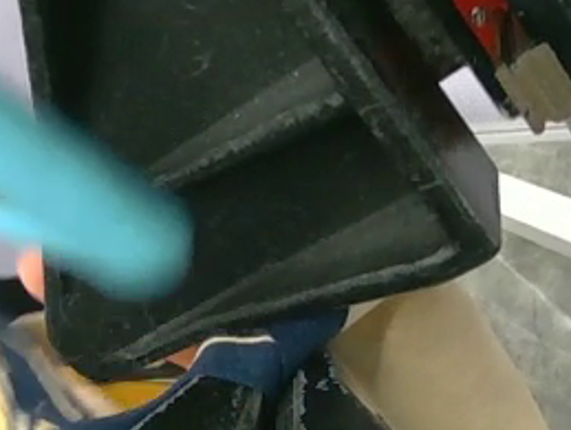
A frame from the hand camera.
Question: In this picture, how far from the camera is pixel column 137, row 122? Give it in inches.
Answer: 4 in

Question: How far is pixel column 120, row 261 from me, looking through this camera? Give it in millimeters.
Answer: 122 mm

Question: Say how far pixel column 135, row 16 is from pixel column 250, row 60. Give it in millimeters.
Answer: 15 mm

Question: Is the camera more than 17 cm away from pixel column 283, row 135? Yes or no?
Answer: no

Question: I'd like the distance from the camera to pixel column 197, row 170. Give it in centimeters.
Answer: 11 cm

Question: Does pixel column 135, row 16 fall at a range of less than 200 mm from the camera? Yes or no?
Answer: yes

